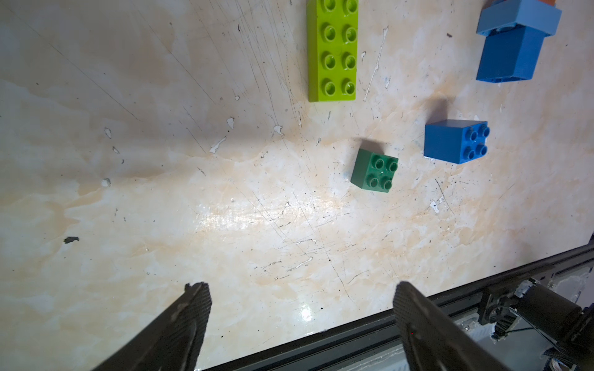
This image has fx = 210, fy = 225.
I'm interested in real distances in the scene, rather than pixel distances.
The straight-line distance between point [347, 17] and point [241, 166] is 4.9 inches.
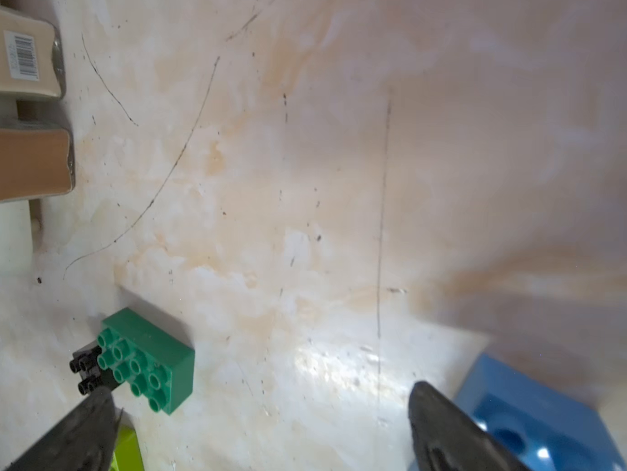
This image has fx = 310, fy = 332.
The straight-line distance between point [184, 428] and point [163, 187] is 6.0 inches.
